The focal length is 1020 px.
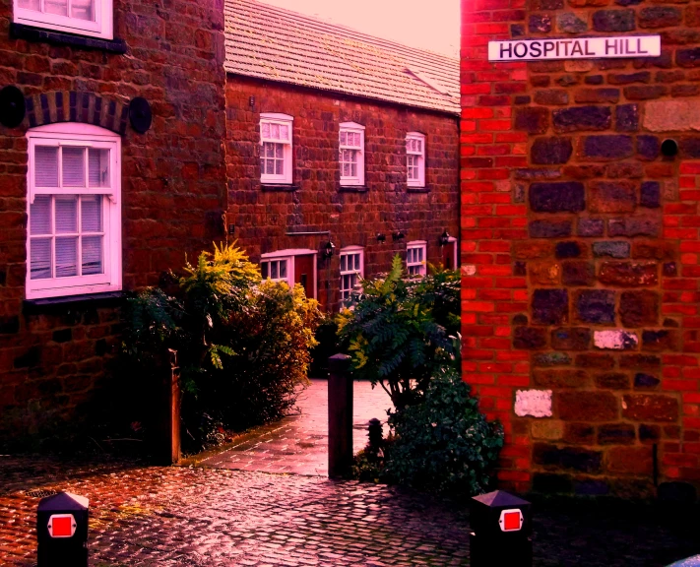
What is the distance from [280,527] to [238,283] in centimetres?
501

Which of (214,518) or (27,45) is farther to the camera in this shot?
(27,45)

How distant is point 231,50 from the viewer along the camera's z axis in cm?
1727

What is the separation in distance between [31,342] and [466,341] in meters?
4.53

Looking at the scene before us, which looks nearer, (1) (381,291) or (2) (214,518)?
(2) (214,518)

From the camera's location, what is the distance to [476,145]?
305 inches

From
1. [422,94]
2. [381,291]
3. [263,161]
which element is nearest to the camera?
[381,291]

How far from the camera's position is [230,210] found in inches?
655

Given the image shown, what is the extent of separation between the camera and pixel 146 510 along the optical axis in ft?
24.2

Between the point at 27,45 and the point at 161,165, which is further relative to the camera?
the point at 161,165

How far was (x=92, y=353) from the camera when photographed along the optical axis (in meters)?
10.7

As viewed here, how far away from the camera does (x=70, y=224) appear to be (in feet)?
35.1

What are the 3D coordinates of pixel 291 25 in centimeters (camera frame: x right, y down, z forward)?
(-123, -546, 2158)

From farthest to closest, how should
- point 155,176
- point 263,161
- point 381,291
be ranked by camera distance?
point 263,161 > point 155,176 > point 381,291

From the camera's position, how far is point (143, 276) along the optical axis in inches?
451

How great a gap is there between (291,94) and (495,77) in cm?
1093

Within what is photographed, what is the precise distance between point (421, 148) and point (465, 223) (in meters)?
15.9

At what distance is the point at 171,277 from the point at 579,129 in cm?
582

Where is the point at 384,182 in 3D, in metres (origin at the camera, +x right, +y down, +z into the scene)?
(0.73, -2.13, 21.50)

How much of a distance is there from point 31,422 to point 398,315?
3.89 metres

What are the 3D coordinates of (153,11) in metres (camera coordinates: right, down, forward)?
(-2.23, -3.08, 11.55)

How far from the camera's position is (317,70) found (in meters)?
19.7

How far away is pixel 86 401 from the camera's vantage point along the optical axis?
10.7 m
